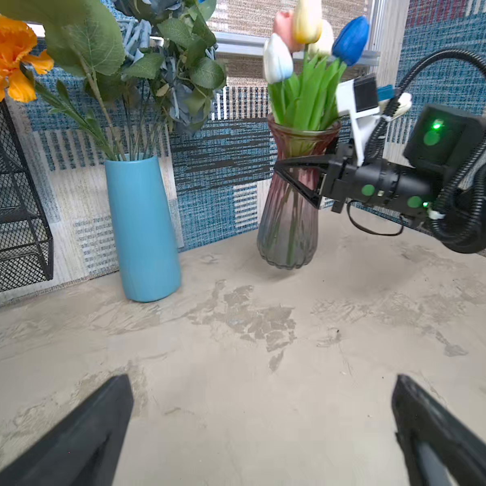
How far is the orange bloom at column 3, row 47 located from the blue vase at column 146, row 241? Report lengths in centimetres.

24.5

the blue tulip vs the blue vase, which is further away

blue vase

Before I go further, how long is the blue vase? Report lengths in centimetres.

20.9

